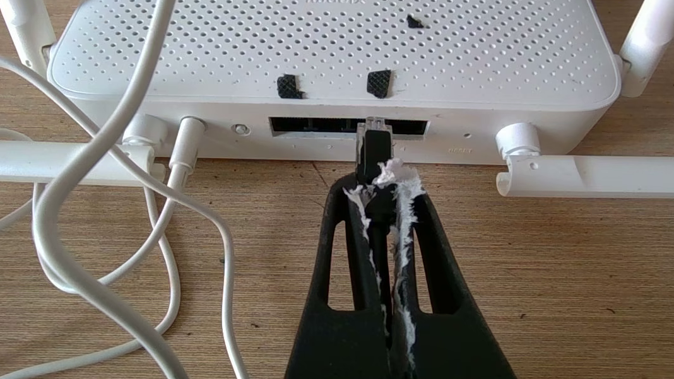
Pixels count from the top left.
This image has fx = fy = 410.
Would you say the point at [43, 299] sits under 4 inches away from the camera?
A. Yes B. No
B
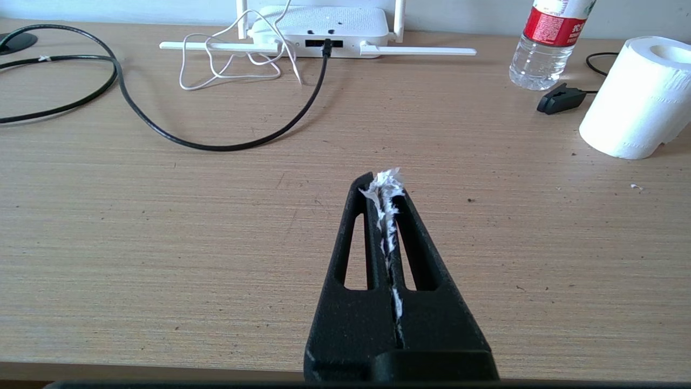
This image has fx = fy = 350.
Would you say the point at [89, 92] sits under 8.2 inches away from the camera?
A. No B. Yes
A
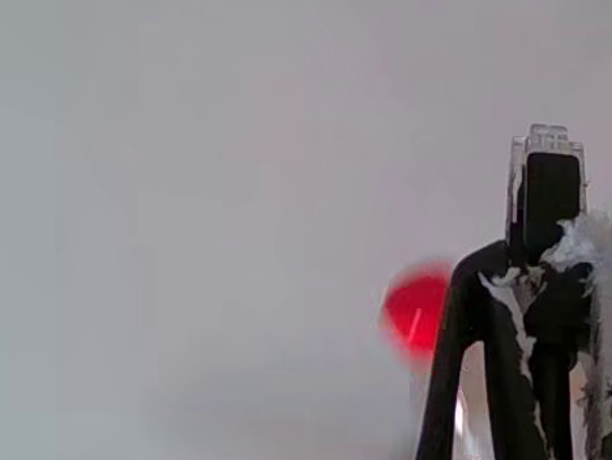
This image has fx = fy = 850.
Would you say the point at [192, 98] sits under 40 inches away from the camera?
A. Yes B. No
A
